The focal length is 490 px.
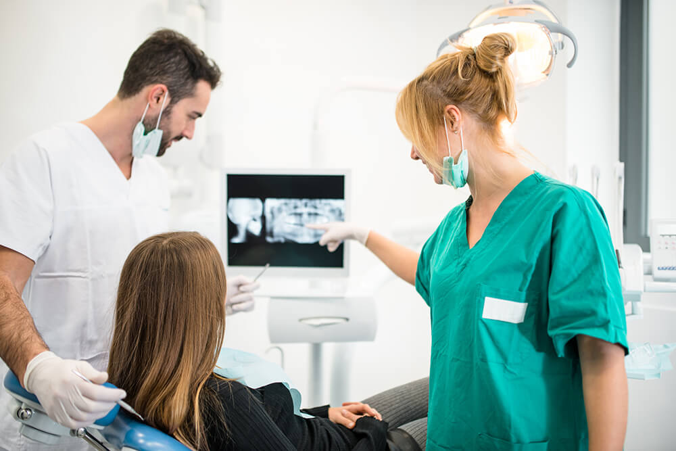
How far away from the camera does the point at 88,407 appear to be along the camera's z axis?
778 millimetres

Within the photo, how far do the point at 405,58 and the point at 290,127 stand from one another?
28.6 inches

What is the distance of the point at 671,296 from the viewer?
6.19ft

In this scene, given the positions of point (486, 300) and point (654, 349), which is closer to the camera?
point (486, 300)

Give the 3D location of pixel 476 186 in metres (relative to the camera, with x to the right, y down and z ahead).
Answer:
(0.30, -0.08, 1.07)

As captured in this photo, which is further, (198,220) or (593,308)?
(198,220)

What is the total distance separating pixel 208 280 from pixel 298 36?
194 cm

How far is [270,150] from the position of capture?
2.59 m

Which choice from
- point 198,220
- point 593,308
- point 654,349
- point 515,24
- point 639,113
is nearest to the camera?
point 593,308

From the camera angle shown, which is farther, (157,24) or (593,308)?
(157,24)

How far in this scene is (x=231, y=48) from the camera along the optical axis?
99.0 inches

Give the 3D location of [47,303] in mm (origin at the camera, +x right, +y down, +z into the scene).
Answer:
(-770, 206, 1304)

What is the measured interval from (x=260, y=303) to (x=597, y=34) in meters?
2.17

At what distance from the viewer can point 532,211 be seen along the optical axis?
946mm

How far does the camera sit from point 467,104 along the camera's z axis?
1.02 meters

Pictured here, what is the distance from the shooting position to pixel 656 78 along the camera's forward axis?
2.33 metres

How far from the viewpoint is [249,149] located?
102 inches

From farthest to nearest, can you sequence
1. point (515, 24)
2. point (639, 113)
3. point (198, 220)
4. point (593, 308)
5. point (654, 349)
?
point (639, 113) → point (198, 220) → point (654, 349) → point (515, 24) → point (593, 308)

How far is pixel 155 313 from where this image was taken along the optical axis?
94 cm

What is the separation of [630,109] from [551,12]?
1.49m

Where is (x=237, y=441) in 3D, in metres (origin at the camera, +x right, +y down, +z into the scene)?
(-0.19, 0.40, 0.91)

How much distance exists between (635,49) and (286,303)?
2.08m

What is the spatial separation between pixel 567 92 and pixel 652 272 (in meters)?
1.02
